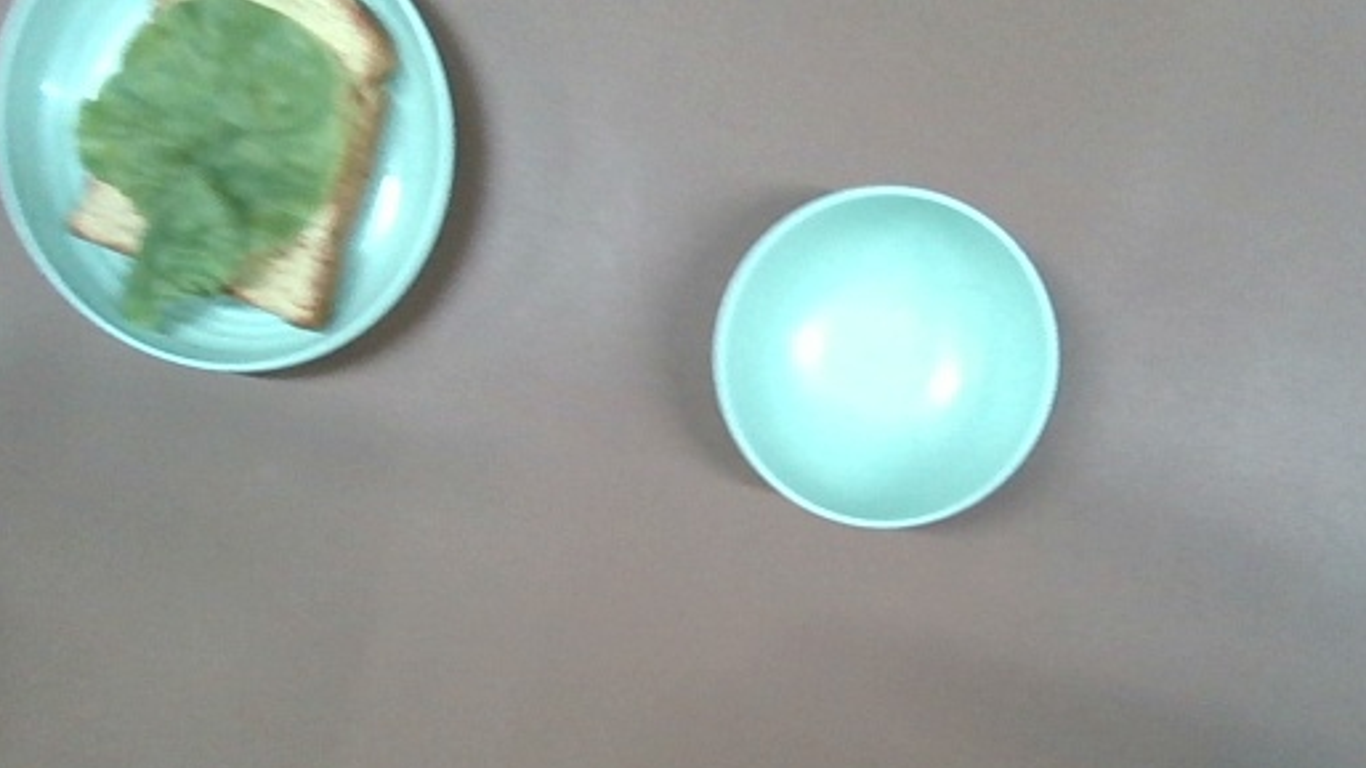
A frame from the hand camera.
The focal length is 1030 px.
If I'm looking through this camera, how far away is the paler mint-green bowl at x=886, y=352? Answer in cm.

45.1 cm.

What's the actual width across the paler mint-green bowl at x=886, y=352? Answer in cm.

13.8 cm.

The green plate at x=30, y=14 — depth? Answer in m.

0.435 m.

